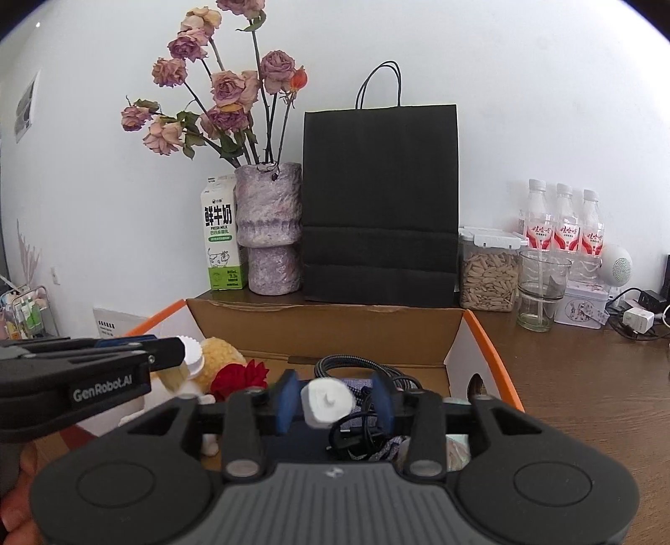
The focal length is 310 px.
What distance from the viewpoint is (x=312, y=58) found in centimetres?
48.9

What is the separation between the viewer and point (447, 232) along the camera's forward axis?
440 mm

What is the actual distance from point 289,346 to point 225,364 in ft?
0.315

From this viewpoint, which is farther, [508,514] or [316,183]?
[316,183]

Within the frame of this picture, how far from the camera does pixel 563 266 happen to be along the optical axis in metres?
0.358

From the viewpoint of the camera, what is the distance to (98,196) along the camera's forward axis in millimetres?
779

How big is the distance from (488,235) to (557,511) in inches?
18.44

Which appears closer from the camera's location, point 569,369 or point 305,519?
point 305,519

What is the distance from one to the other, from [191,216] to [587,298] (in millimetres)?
853

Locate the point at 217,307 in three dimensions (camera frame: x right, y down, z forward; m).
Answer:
(-0.138, 0.006, 0.349)

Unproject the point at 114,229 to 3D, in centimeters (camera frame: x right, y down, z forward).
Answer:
(-71.1, -23.5, 79.9)

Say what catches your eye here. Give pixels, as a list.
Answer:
- braided cable [356, 365]
- glass [540, 289]

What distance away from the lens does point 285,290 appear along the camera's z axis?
0.580 m

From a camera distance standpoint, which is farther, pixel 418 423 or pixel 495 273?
pixel 495 273

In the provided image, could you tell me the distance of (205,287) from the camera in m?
0.751

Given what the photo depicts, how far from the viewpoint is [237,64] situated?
20.78 inches

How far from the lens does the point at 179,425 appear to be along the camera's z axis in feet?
0.224

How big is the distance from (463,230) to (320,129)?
29.0 cm
